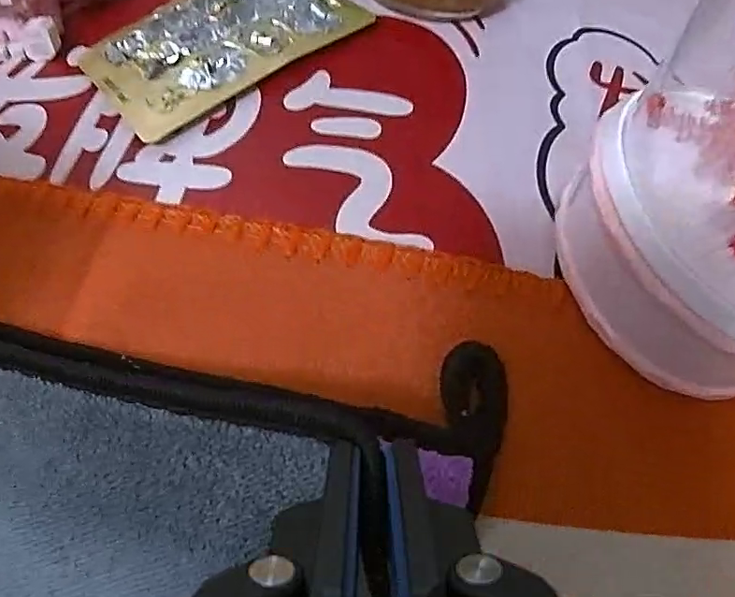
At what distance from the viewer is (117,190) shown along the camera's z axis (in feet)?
0.623

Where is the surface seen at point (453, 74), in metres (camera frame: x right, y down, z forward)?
(0.037, -0.095, 0.229)

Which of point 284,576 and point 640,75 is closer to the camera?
point 284,576

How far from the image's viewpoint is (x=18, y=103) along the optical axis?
20.7 centimetres

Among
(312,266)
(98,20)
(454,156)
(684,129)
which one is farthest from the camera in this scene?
(98,20)

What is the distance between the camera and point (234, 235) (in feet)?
0.601

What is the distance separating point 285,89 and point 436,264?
0.097 m

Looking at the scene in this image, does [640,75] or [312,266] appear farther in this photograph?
[640,75]

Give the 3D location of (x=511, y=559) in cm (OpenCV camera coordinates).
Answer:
(4.0, 7.2, 14.5)

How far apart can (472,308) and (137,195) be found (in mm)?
122

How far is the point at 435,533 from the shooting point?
0.089m

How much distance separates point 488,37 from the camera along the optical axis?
0.800ft

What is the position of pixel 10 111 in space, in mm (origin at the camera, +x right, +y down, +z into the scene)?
(-155, -82, 204)

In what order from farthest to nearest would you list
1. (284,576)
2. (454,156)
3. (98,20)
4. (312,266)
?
(98,20) → (454,156) → (312,266) → (284,576)

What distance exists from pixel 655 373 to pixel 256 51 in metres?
0.192

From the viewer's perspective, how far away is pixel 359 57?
0.751 ft

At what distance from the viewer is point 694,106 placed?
127 mm

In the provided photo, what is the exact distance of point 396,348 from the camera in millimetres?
170

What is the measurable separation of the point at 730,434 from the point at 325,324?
0.143m

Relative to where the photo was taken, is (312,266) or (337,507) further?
(312,266)

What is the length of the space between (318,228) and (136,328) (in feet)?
0.219

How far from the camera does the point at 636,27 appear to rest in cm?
26.6

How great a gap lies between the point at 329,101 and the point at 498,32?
0.317ft
